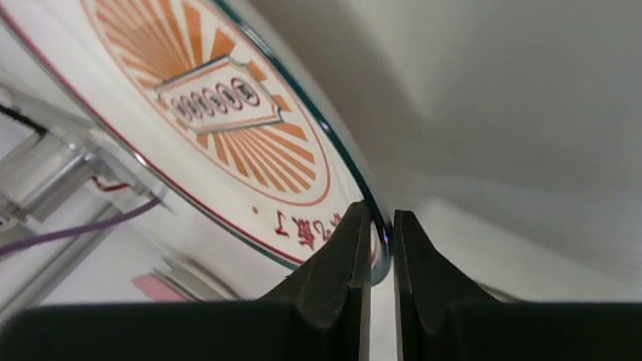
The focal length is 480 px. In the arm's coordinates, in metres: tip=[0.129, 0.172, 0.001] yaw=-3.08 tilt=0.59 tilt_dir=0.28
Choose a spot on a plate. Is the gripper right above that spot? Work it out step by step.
Plate: at (128, 18)
Where the gripper would land: (410, 176)
Error right in the picture ≈ -0.109 m
Error up in the picture ≈ 0.024 m
Picture right, in the arm's axes = (cos(yaw), sin(yaw)) = (cos(-3.08), sin(-3.08)) = (-0.998, -0.062)
Picture up, in the arm's axes = (-sin(yaw), cos(yaw)) = (0.062, -0.998)
Move = error right × picture right + error up × picture up = -0.109 × (-0.998, -0.062) + 0.024 × (0.062, -0.998) = (0.110, -0.017) m
Target = tip + move = (0.129, 0.172) + (0.110, -0.017) = (0.239, 0.155) m
Distance to move = √(0.110² + (-0.017)²) = 0.111 m
Lined up (within 0.02 m)? 0.111 ≥ 0.02, so no
